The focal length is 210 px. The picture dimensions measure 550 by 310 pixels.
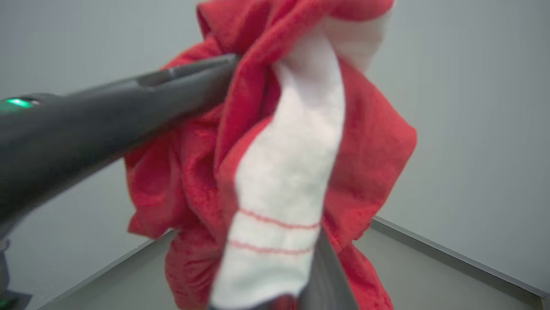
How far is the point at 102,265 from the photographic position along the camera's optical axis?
0.539 meters

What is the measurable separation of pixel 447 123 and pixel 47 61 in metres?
0.831

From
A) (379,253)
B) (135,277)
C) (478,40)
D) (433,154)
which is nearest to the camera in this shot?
(478,40)

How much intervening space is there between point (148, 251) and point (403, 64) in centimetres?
88.6

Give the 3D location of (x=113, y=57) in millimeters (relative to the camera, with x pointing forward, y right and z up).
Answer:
(451, -356, 210)

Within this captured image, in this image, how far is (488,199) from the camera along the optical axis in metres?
0.471

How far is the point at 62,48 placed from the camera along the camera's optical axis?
37.9 cm

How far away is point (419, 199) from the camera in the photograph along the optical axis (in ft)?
1.871

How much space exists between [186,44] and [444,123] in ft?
2.170

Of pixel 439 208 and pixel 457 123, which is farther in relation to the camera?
pixel 439 208

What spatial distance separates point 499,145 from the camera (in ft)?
1.400

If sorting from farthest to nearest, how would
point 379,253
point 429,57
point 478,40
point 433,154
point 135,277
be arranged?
1. point 379,253
2. point 135,277
3. point 433,154
4. point 429,57
5. point 478,40

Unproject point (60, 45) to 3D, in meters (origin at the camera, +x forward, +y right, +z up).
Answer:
(0.376, -0.406, 0.205)

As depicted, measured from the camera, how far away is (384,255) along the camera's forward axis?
0.652 metres

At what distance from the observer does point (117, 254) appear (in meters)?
0.558

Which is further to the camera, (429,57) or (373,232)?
(373,232)

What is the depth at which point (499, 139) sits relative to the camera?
1.389ft

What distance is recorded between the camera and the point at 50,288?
460 mm

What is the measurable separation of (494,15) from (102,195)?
0.892 metres

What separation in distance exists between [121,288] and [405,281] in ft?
2.580

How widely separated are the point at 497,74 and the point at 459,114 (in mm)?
96

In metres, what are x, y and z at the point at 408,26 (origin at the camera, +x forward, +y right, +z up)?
(0.449, 0.293, 0.276)

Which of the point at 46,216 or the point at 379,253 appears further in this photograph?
the point at 379,253
